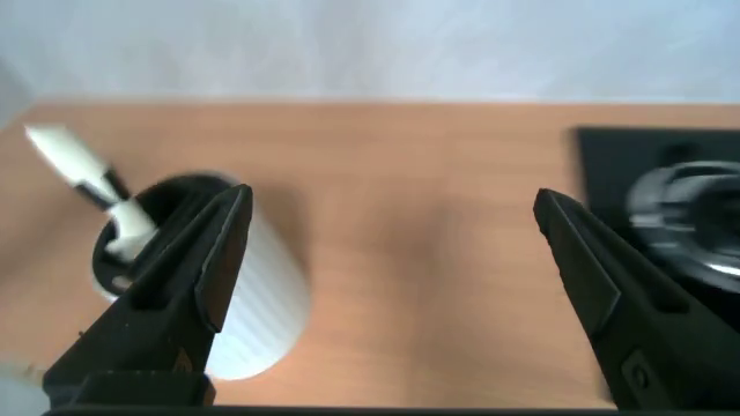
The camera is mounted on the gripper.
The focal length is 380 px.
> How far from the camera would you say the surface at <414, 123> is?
0.726m.
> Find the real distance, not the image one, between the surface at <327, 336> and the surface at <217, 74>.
0.617m.
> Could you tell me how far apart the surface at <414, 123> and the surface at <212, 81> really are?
0.458m.
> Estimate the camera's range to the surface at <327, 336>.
0.480m.
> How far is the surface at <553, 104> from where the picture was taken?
0.684m.
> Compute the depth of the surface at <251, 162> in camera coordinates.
0.748m.
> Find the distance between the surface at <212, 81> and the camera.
0.824m.
